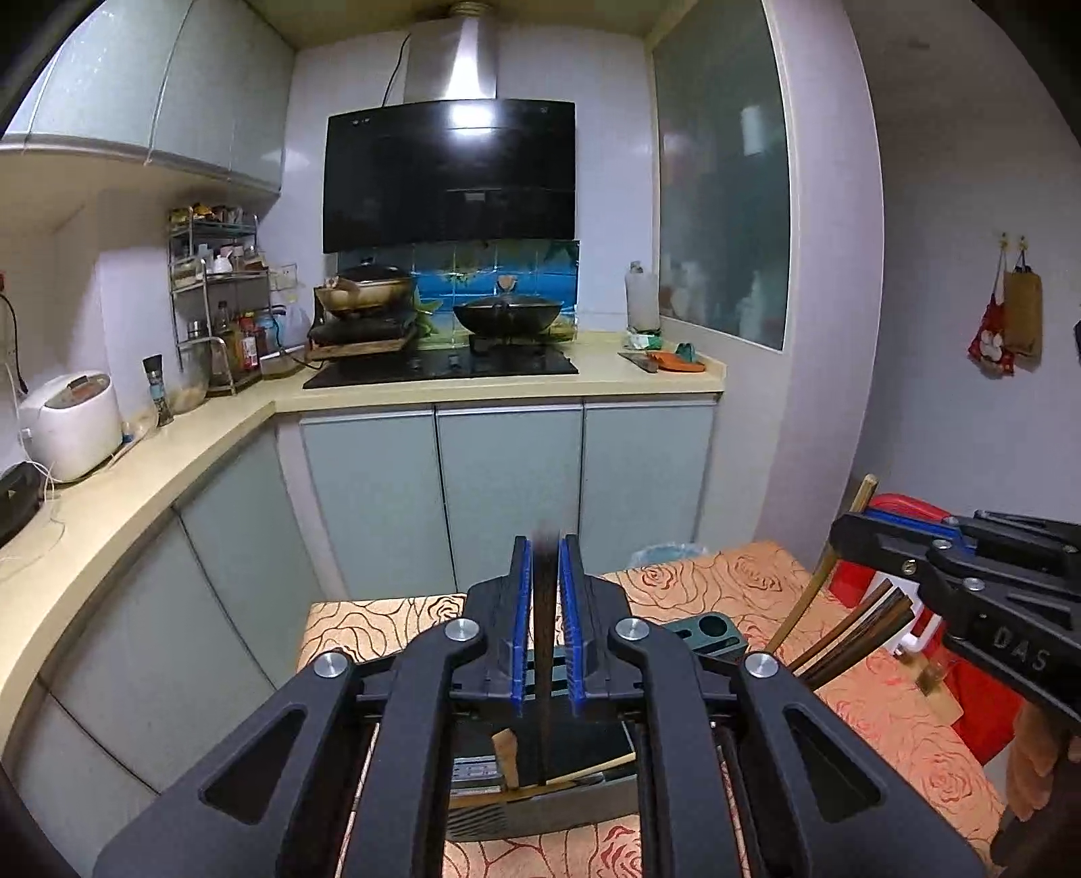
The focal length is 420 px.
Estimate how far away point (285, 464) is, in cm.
97.3
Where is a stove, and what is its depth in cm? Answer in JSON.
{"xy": [478, 360], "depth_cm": 116.3}
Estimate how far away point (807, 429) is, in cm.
81.8
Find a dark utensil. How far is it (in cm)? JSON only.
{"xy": [515, 315], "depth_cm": 105.9}
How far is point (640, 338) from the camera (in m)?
1.389
